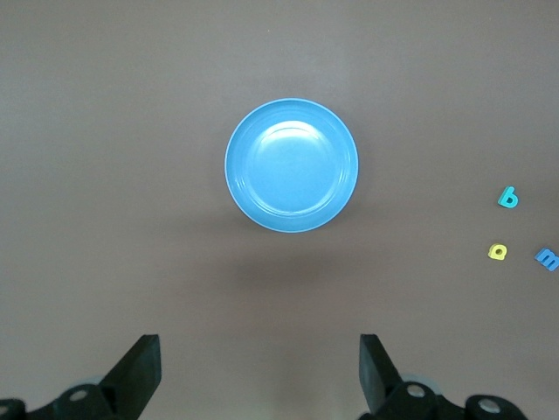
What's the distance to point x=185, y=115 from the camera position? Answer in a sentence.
Its depth is about 20.1 in.
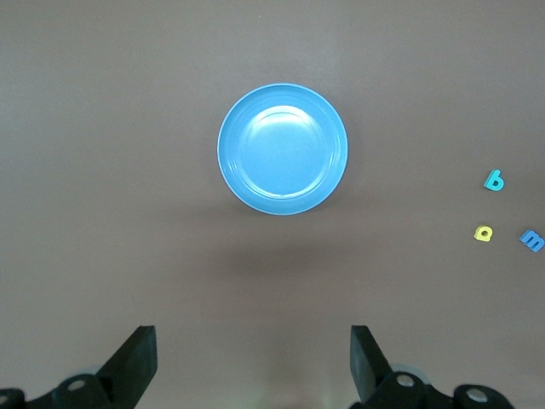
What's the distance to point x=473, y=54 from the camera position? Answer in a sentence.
Its depth is about 19.2 in.
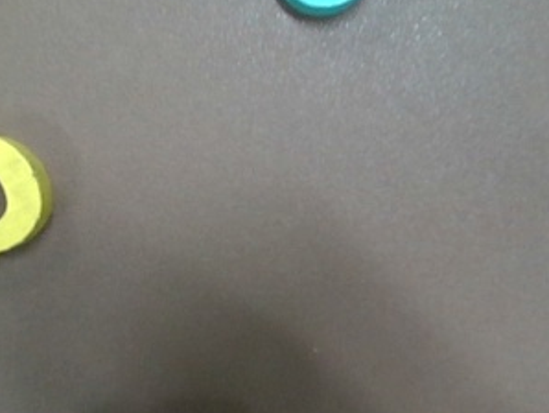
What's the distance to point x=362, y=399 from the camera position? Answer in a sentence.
Its depth is about 6.2 in.
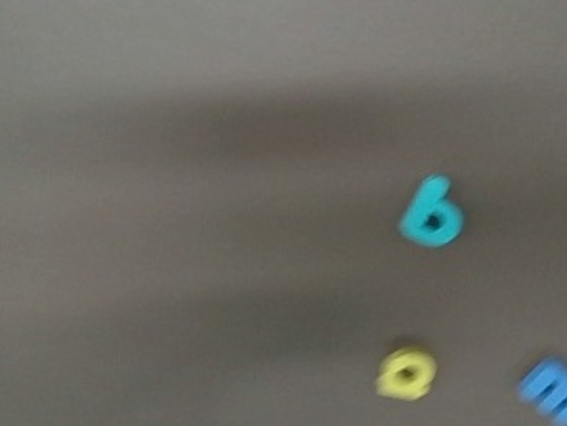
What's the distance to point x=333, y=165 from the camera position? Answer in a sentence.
Its depth is about 14.0 in.
